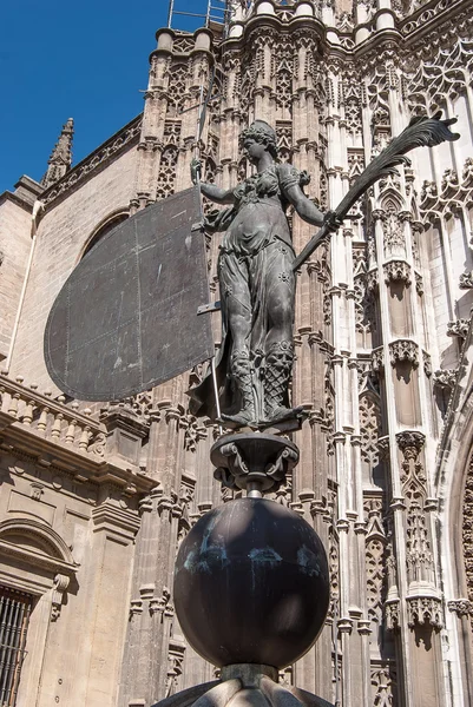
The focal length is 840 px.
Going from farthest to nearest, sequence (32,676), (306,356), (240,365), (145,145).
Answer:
(145,145)
(306,356)
(32,676)
(240,365)

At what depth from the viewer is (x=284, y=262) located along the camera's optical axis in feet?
17.0

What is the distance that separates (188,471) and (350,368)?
9.19 feet

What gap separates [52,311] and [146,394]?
18.3 ft

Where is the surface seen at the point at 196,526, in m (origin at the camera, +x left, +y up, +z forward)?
(0.21, -0.91, 4.42)

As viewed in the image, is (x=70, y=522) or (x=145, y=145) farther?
(x=145, y=145)

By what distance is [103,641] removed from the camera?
32.8 ft

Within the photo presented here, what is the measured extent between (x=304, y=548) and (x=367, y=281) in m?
8.80

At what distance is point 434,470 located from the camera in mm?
10781

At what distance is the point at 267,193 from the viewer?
5.62m

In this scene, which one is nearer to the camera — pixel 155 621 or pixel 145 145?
pixel 155 621

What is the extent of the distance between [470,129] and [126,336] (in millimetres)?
9698

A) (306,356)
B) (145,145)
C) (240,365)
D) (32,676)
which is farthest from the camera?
(145,145)

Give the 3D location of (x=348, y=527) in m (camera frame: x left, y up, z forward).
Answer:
(-1.43, -2.22, 10.65)

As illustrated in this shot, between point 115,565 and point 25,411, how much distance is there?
88.5 inches

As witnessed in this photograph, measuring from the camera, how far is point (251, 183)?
570 centimetres

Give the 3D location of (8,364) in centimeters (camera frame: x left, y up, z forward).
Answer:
(466, -23, 1712)

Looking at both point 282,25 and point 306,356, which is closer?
point 306,356

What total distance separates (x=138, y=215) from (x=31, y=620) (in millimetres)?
5636

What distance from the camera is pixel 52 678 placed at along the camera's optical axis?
375 inches

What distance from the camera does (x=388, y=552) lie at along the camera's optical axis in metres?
10.3

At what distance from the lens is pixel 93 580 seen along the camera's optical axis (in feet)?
33.7

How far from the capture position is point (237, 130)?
14.4 metres
